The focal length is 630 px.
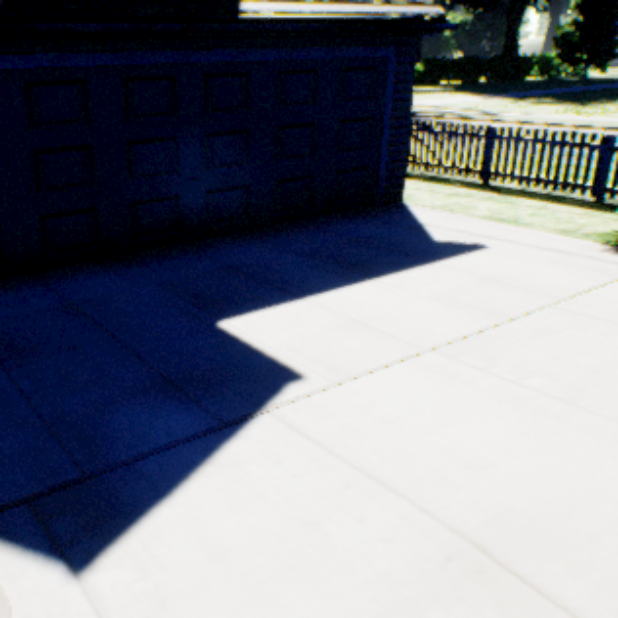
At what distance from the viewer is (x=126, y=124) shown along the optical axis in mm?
8927

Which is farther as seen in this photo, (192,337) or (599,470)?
(192,337)

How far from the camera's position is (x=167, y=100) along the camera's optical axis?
9.27 metres

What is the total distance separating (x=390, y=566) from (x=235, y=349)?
10.5ft

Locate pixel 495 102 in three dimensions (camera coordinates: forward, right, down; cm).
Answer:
(3956, 1059, -1226)

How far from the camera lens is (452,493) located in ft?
14.9

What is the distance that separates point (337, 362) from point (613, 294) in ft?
13.5

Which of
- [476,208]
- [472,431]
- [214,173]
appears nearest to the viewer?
[472,431]

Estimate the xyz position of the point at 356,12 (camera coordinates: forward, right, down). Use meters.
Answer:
(11.03, 0.75, -5.12)

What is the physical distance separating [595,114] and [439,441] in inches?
1186

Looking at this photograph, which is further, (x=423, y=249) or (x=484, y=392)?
(x=423, y=249)

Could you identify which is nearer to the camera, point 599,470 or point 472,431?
point 599,470

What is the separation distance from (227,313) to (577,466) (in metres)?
3.97

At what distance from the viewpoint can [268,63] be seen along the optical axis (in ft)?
33.9

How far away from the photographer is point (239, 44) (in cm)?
980

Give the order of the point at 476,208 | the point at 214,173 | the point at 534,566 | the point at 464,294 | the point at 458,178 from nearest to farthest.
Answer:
the point at 534,566 < the point at 464,294 < the point at 214,173 < the point at 476,208 < the point at 458,178

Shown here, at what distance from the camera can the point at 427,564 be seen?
3.92 m

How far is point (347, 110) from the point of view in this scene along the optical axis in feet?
38.8

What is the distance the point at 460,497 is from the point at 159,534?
2033 mm

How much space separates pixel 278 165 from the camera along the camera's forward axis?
1114cm

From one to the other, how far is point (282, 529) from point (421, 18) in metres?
10.6

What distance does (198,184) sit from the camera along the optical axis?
33.2ft

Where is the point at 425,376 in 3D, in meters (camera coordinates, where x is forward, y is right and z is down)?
(6.26, 1.04, 0.63)
